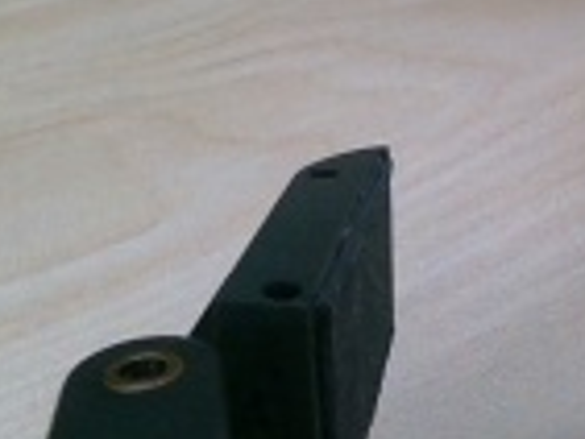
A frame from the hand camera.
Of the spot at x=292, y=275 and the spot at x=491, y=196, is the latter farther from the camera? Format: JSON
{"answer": true}
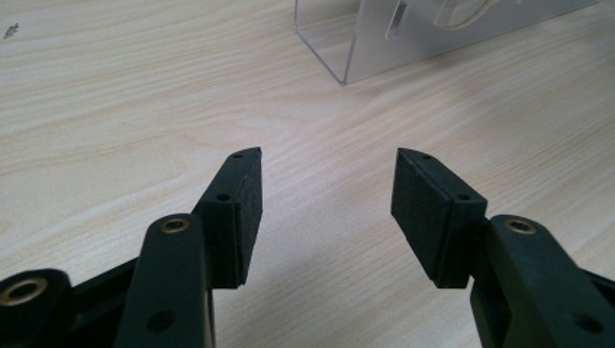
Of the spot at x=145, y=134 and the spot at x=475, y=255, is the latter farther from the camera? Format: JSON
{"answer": false}
